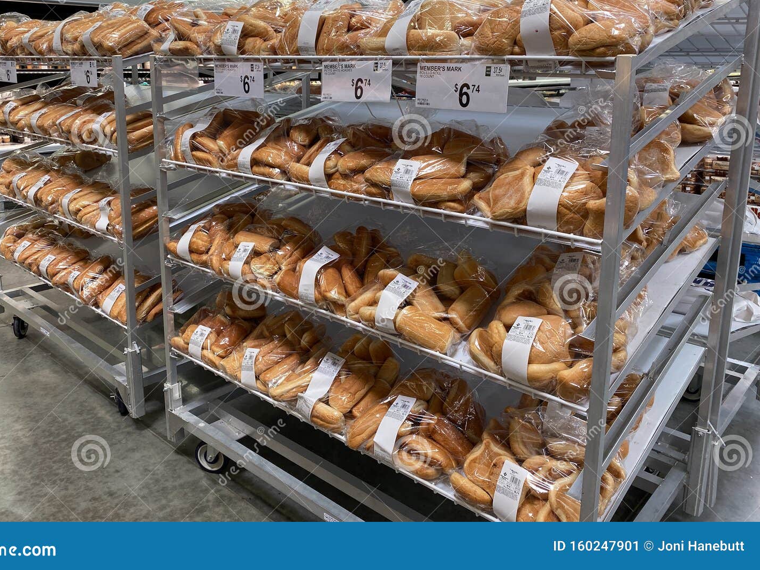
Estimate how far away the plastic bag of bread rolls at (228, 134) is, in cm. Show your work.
Edge pixels: (178, 127), (272, 124)
Physical span ~ 34.4 cm
Apparent span = sqrt((272 - 178)**2 + (127 - 124)**2) = 94 px
Focal length ~ 630 px
Distance = focal length * physical span / apparent span = 630 * 34.4 / 94 = 230.6 cm
